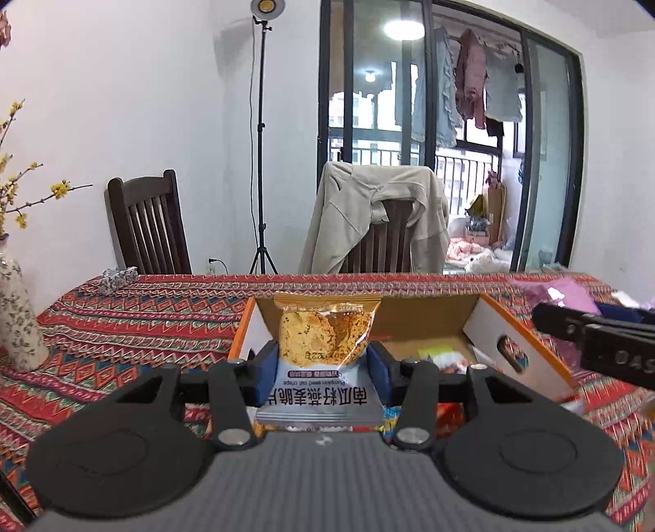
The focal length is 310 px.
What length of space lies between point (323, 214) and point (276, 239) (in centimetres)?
70.0

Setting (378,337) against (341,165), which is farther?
(341,165)

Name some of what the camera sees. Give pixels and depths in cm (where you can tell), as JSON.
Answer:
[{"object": "flowered vase", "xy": [16, 323]}, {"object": "lamp stand", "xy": [260, 145], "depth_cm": 153.4}, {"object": "dark wooden chair", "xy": [147, 225], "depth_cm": 84.6}, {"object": "open orange cardboard box", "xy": [520, 348], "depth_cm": 30.3}, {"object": "crisp packet", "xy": [324, 356], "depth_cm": 14.2}, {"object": "beige jacket", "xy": [377, 221], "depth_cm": 115.4}]

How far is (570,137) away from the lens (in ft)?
6.079

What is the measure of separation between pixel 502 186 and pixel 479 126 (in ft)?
3.216

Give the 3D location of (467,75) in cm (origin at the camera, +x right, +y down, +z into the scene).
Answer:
(124.8, -172.4, 205.4)

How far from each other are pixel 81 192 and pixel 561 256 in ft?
10.448

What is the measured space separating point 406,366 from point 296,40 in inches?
79.21

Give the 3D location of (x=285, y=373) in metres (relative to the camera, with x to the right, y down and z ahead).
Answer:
(-0.018, 0.046, 0.134)

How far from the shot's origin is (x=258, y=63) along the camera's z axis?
1.369 m

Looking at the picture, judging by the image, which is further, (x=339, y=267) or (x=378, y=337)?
(x=339, y=267)

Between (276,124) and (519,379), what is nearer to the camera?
(519,379)

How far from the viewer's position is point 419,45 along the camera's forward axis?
164.6 centimetres

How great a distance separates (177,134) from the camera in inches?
41.52

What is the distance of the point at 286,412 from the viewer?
0.121 m

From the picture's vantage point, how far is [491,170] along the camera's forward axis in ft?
11.633

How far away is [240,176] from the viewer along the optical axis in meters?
1.751

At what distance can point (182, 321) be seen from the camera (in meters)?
0.450
